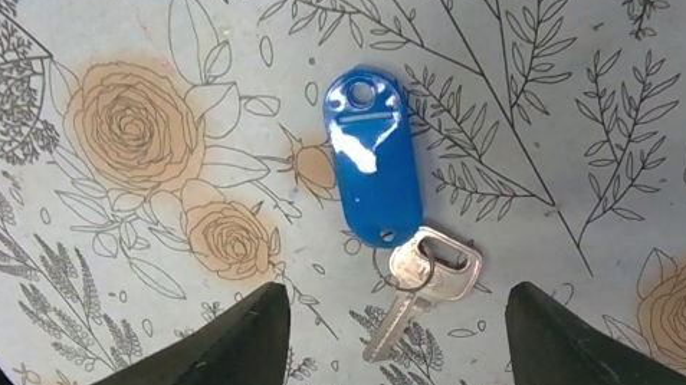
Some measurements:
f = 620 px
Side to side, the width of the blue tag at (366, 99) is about 2.1 cm.
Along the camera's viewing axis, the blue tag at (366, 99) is 15.7 cm out.
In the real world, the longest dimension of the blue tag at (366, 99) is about 4.9 cm.
